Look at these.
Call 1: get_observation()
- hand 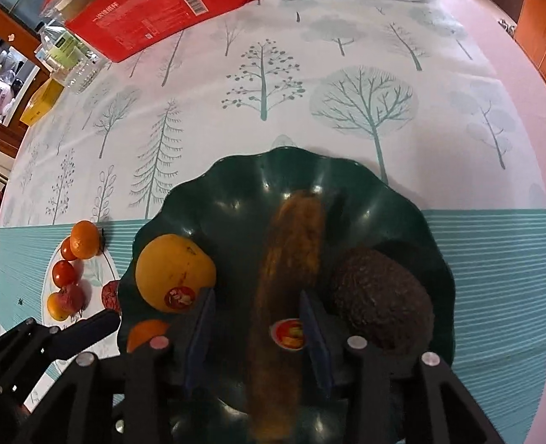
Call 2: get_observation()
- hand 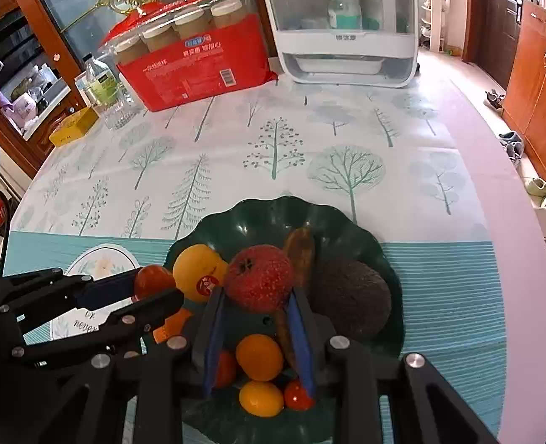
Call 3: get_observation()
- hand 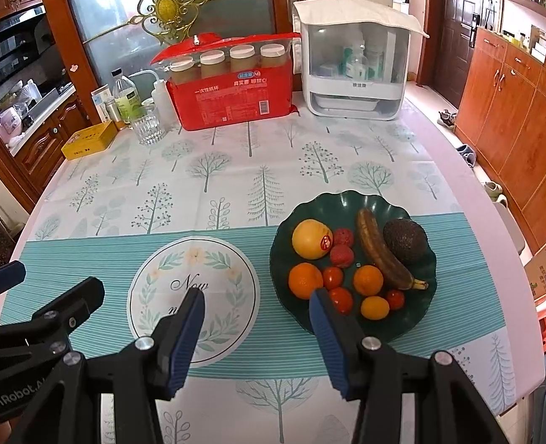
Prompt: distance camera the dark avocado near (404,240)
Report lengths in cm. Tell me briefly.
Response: Around 31.3 cm.

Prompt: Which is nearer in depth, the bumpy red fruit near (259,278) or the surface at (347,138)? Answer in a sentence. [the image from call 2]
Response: The bumpy red fruit near (259,278) is the nearer one.

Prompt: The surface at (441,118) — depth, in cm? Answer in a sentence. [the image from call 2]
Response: That's 33.3 cm.

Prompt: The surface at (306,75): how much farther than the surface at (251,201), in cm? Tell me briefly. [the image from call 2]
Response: 15.8 cm behind.

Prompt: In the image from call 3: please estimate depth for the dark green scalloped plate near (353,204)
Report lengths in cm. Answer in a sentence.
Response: Its depth is about 40.3 cm.

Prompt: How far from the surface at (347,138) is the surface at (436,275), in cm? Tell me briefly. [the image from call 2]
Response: ~21.6 cm

